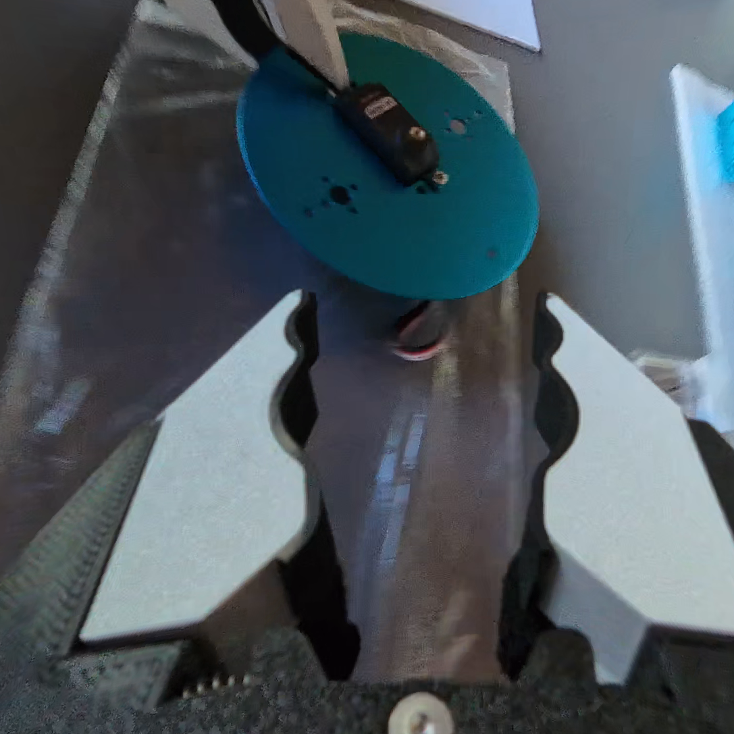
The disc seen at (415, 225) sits 19.7 centimetres from the camera.
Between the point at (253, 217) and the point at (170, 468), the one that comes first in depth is the point at (170, 468).
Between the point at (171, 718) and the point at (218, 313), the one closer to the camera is the point at (171, 718).
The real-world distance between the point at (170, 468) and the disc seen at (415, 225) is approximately 13.8 centimetres.
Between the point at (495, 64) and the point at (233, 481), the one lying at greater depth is the point at (495, 64).
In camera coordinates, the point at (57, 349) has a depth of 18.0 centimetres.
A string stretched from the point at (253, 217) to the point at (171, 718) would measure 18.6 centimetres.
